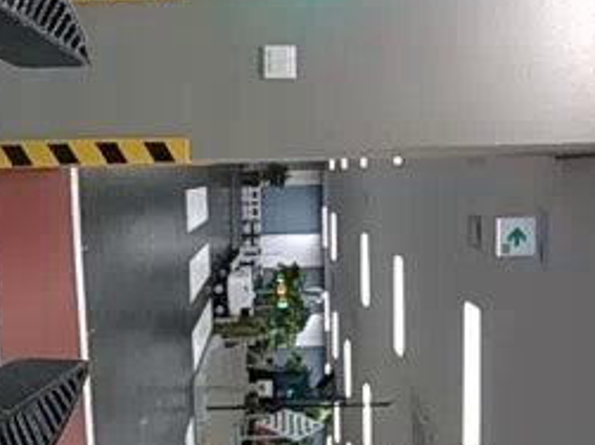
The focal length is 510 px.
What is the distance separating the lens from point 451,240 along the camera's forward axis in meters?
4.72

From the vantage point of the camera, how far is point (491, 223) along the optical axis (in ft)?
12.51

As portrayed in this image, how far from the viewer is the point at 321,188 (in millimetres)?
11853

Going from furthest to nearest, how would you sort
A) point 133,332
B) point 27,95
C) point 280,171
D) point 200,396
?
point 280,171
point 200,396
point 133,332
point 27,95

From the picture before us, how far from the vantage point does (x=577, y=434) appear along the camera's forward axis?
9.160ft

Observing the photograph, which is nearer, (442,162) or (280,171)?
(442,162)

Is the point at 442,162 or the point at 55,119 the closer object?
the point at 55,119

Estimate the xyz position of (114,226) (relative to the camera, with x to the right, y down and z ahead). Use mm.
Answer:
(-1372, 26, 3798)

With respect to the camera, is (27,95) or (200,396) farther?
(200,396)

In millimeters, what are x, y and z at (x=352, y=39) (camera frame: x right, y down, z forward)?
(210, -715, 1986)

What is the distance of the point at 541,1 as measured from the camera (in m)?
2.01

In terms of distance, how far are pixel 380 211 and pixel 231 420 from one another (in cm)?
395.2

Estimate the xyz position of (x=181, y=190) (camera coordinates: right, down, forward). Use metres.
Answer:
(-1.464, -0.404, 6.397)

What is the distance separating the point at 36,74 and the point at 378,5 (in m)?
1.35

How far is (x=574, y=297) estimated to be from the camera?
277.9cm

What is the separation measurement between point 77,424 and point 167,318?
2.42 metres

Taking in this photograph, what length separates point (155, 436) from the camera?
4915 millimetres

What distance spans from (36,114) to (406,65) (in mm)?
1456

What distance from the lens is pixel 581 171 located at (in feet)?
8.76

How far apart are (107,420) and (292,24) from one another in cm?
304.7

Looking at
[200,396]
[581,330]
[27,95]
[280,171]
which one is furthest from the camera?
[280,171]

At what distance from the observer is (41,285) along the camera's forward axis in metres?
2.68

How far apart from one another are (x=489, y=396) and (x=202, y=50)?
3358 millimetres
